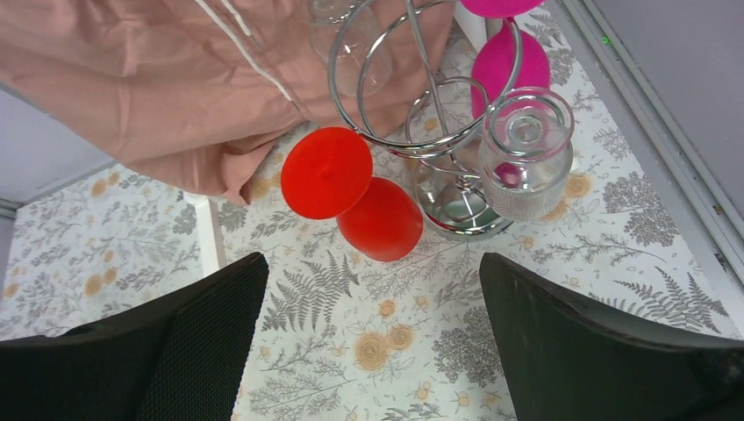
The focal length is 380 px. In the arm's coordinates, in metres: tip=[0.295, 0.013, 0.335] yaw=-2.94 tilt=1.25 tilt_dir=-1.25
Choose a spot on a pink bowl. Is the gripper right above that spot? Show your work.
Pink bowl: pixel (494, 60)
Spot straight below the gripper: (470, 323)
Offset right in the image ≈ 0.060 m
Offset up in the image ≈ 0.220 m
Image right, in the arm's axes = (cos(yaw), sin(yaw)) = (cos(-2.94), sin(-2.94)) = (-0.980, -0.200)
Image up, in the arm's axes = (-sin(yaw), cos(yaw)) = (0.200, -0.980)
Move = offset right × image right + offset up × image up = 0.060 × (-0.980, -0.200) + 0.220 × (0.200, -0.980) = (-0.015, -0.228) m
Goal = tip + move = (0.295, 0.013) + (-0.015, -0.228) = (0.280, -0.215) m
Length of the move = √((-0.015)² + (-0.228)²) = 0.228 m
Lined up (within 0.02 m)? 0.228 ≥ 0.02, so no
